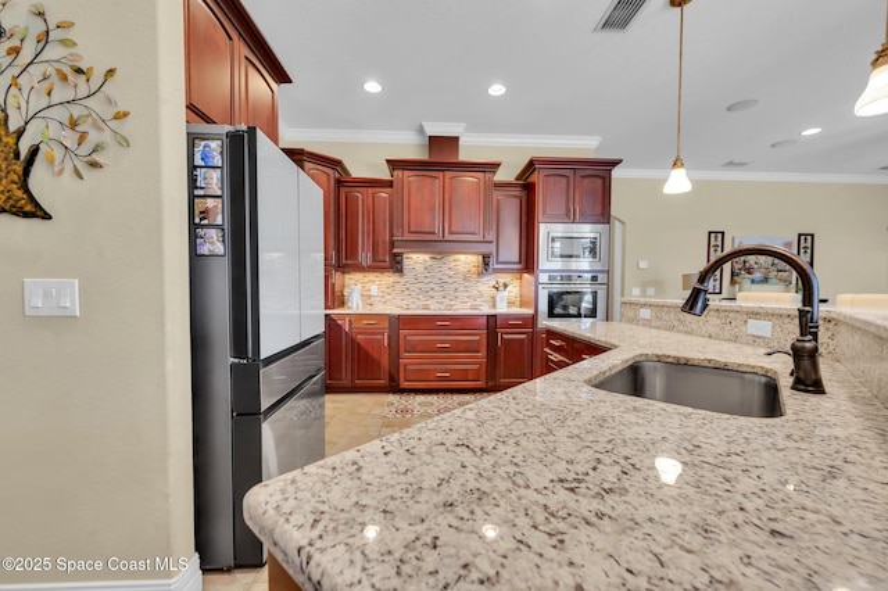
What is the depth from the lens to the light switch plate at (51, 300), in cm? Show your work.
Edge pixels: (23, 298), (79, 298)
Actual size across the line of sight ≈ 17.9 cm
Apparent size = 79 − 23 = 56 px
Focal length ≈ 340 px
Distance = focal length × actual size ÷ apparent size = 340 × 17.9 ÷ 56 = 108.7 cm
